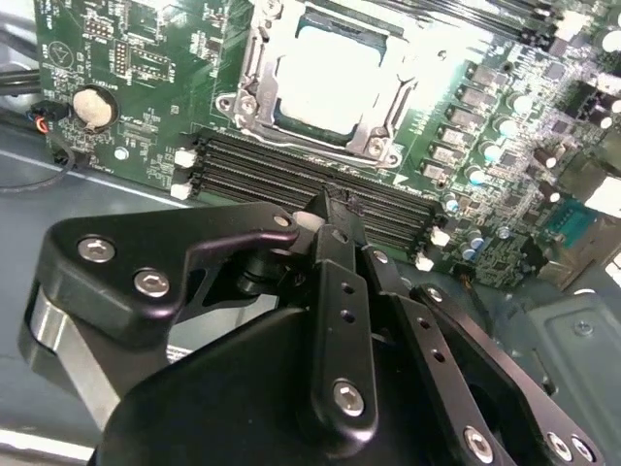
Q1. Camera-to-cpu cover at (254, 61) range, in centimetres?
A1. Its depth is about 18.2 centimeters.

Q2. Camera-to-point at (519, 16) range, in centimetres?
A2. Its depth is about 16.7 centimeters.

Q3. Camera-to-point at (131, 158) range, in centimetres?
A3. Its depth is about 22.2 centimeters.

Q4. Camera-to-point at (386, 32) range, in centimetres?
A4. Its depth is about 17.4 centimeters.

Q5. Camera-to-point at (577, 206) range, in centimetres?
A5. Its depth is about 21.4 centimeters.

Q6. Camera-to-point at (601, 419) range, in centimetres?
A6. Its depth is about 15.3 centimeters.

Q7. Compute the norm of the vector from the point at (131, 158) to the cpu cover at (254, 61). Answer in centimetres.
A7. Just about 9.4 centimeters.

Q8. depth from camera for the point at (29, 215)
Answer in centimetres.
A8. Estimated at 18.6 centimeters.

